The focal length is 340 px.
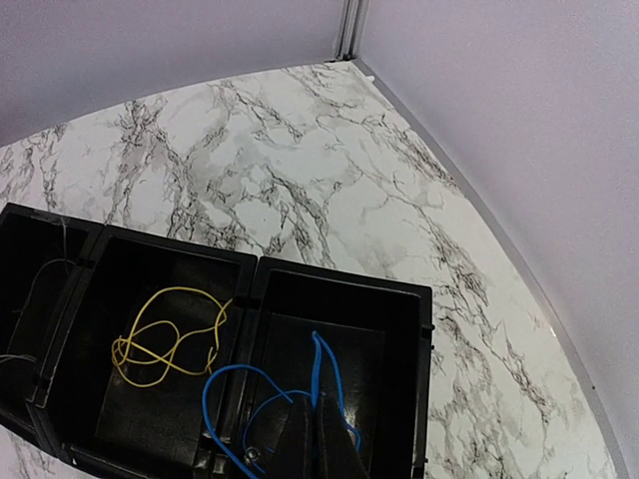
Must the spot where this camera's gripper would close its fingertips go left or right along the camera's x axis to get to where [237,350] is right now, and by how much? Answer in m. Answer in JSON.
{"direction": "left", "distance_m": 0.044}

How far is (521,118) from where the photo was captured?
0.312 m

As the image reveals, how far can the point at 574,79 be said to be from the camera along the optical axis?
236 mm

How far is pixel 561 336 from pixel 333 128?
1.223ft

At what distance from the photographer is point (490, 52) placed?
1.040ft

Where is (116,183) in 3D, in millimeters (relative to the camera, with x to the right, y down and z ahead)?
(-220, -61, 344)

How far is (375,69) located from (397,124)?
0.155 m

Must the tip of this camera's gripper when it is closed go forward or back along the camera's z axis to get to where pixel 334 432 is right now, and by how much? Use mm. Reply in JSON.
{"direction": "back", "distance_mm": 22}

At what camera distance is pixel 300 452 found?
6.5 centimetres

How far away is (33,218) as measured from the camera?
0.725 feet

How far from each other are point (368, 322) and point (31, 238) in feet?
1.028

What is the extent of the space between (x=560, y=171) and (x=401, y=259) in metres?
0.195

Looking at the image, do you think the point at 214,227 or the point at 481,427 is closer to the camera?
the point at 481,427

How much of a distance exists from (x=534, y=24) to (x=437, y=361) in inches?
13.60

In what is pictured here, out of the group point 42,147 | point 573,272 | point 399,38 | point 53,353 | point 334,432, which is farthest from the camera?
point 399,38

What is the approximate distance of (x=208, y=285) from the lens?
245mm

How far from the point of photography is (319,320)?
0.282m

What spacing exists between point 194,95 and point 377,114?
10.22 inches

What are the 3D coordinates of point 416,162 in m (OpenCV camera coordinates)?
(0.132, -0.093, 0.410)

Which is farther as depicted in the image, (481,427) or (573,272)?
(573,272)

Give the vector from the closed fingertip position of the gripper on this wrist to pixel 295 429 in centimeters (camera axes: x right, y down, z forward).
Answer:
(-0.5, -0.6, -2.0)

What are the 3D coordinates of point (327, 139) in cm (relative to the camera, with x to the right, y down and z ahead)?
(2.1, -12.0, 41.2)

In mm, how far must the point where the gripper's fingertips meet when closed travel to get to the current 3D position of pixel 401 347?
156

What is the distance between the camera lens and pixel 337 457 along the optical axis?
6.3cm

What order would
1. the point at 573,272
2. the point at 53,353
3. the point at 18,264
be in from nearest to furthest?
the point at 53,353 → the point at 18,264 → the point at 573,272

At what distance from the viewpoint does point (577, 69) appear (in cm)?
22.9
